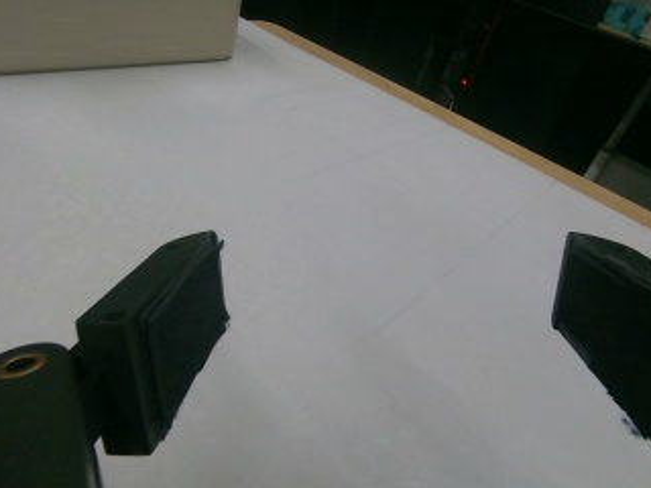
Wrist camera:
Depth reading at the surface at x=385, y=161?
about 35.3 cm
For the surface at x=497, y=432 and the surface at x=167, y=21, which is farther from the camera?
the surface at x=167, y=21
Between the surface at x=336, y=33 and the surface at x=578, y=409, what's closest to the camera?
the surface at x=578, y=409
